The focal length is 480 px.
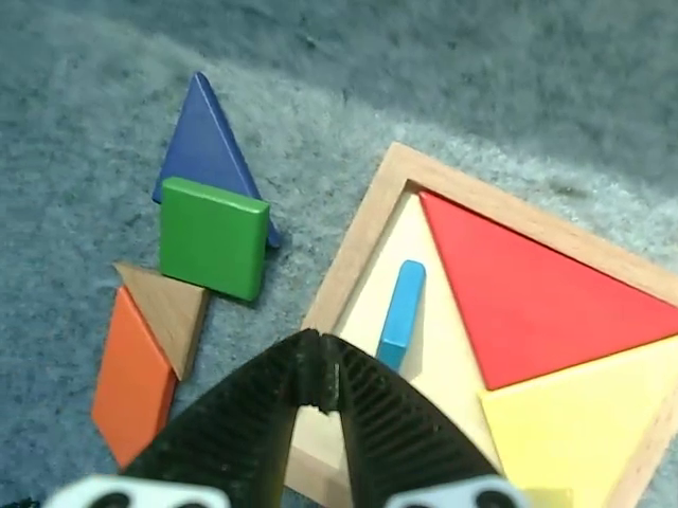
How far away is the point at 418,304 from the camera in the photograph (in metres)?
0.151

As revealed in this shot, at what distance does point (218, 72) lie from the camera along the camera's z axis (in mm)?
172

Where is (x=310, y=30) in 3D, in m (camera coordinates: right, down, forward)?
(-0.014, -0.078, 0.168)

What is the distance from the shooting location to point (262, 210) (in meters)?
0.150

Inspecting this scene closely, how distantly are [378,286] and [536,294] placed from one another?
0.050 m

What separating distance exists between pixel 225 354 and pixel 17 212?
0.096 metres

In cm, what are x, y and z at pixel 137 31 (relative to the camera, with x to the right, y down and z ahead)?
(-7.8, -8.1, 17.5)

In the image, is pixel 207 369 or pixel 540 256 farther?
pixel 207 369

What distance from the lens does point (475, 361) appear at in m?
0.159

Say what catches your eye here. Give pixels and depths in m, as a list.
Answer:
- square wooden tray (350, 243): 0.158 m
- green square (213, 238): 0.156 m
- dark blue triangle (207, 153): 0.163 m
- red triangle (530, 287): 0.151 m
- wooden triangle (171, 311): 0.166 m
- yellow triangle (572, 424): 0.150 m

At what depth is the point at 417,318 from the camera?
16.1 centimetres

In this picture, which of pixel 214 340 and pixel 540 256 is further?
pixel 214 340

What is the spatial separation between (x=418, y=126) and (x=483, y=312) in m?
0.066

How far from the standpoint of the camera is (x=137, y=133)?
175 millimetres

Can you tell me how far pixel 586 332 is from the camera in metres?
0.149

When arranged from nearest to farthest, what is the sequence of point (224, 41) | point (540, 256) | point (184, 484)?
point (184, 484) < point (540, 256) < point (224, 41)

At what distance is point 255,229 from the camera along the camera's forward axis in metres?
0.152

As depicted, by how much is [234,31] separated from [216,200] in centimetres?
6.5
